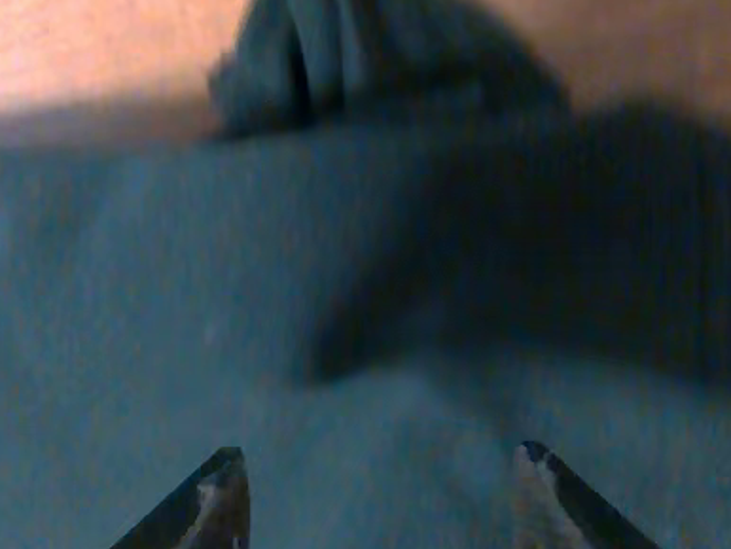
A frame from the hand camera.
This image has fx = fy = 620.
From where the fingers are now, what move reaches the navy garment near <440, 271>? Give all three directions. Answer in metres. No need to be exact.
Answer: 0.01 metres right; 0.01 metres up; 0.06 metres forward.
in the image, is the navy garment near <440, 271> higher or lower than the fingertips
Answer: Higher.
